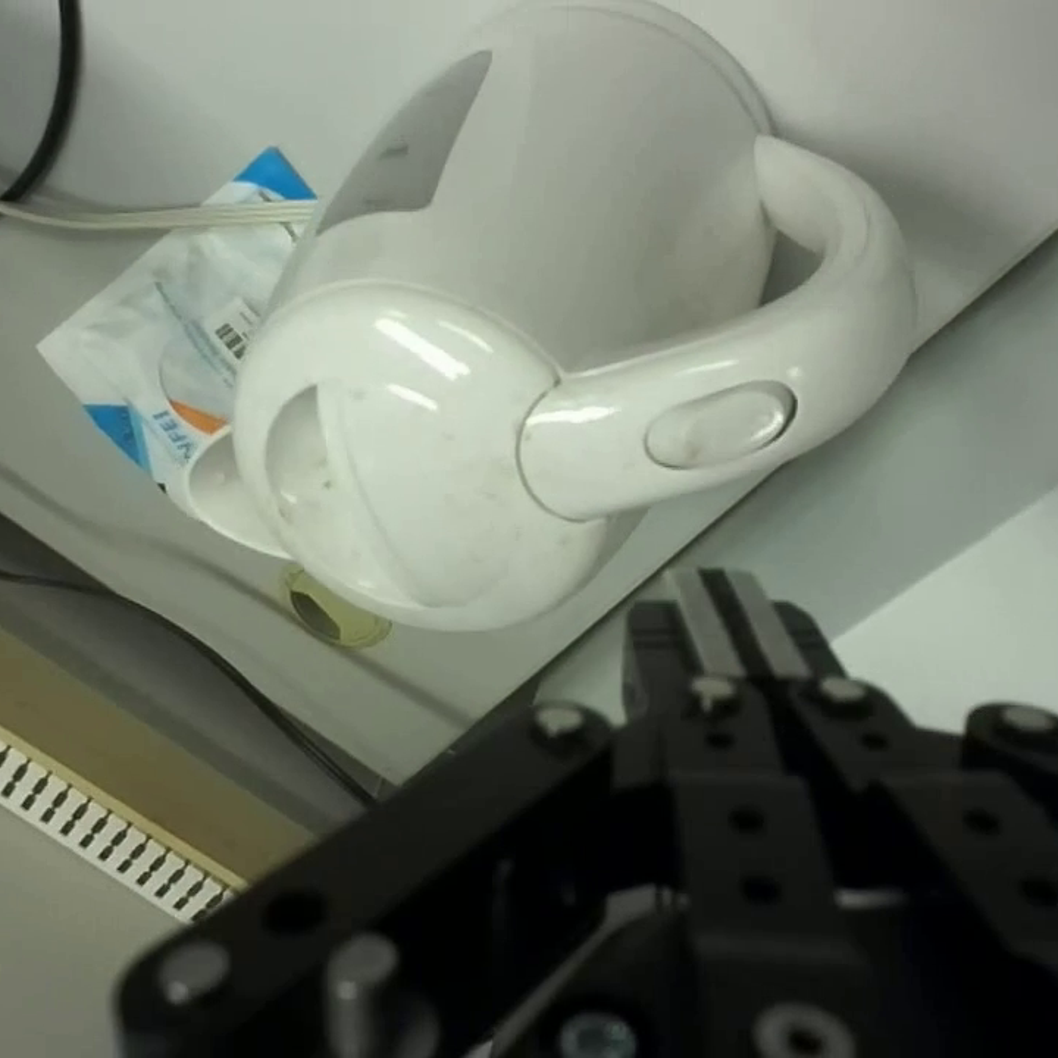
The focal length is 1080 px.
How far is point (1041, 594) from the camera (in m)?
0.339
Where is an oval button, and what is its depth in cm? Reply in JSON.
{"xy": [722, 426], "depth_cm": 25.4}
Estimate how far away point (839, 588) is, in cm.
39.2
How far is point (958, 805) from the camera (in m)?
0.102
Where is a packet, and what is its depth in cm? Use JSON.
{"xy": [163, 325], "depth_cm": 57.3}
